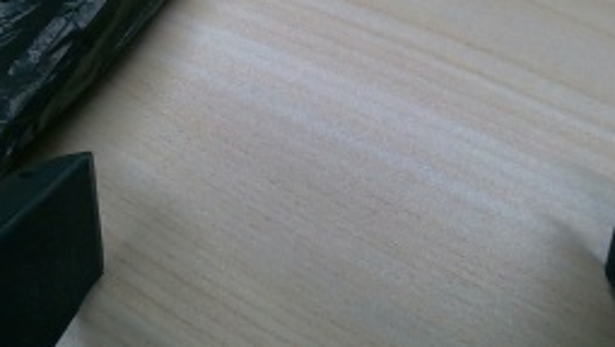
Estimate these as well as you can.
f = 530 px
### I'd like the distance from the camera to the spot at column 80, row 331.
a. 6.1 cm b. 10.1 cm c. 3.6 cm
b

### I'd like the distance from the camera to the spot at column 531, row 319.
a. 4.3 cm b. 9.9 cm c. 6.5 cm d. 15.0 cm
b

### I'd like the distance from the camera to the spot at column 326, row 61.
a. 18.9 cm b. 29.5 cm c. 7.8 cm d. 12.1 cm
d

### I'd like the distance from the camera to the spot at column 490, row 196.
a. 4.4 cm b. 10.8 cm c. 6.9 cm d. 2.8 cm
b

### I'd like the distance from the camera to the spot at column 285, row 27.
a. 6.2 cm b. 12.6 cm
b

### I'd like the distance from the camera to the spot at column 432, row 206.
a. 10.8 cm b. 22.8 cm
a

